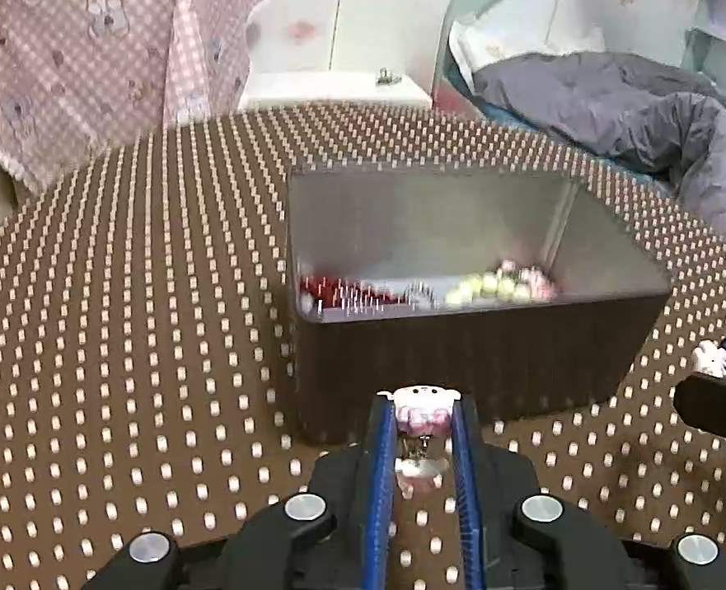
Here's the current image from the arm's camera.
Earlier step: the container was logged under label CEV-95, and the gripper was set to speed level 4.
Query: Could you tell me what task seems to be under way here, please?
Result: Putting small trinkets into a box
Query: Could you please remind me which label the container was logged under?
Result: The container was logged under label CEV-95.
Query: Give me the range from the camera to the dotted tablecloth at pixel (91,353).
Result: Close to 20.8 cm.
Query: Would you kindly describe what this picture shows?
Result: A gripper with blue-lined jaws holds a small pink-and-white charm in front of an open dark box containing beaded items, on a brown dotted surface with bedding in the background.
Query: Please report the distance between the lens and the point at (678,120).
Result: It's roughly 95.1 cm from the lens.
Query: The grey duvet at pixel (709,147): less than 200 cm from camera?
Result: Yes
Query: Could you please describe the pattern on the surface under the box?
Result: It is brown with rows of small pale dots.
